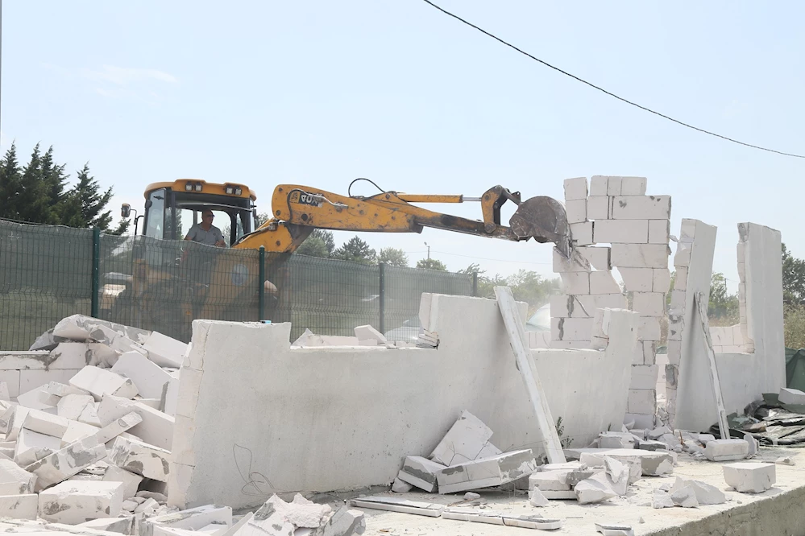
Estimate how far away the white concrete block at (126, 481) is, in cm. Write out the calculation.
Edges: (103, 474), (137, 490)
Physical size ≈ 27.4 cm
Size in the image = √((137 - 103)² + (490 - 474)²) = 38 px
Focal length ≈ 810 px
Distance = focal length · physical size / size in the image = 810 · 27.4 / 38 = 584.1 cm
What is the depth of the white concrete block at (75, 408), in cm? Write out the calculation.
Edges: (58, 402), (93, 402)
Physical size ≈ 31.4 cm
Size in the image = 93 - 58 = 35 px
Distance = focal length · physical size / size in the image = 810 · 31.4 / 35 = 726.7 cm
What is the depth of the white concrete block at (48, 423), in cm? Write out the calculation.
Edges: (25, 418), (66, 429)
Physical size ≈ 35.4 cm
Size in the image = √((66 - 25)² + (429 - 418)²) = 42 px
Distance = focal length · physical size / size in the image = 810 · 35.4 / 42 = 682.7 cm
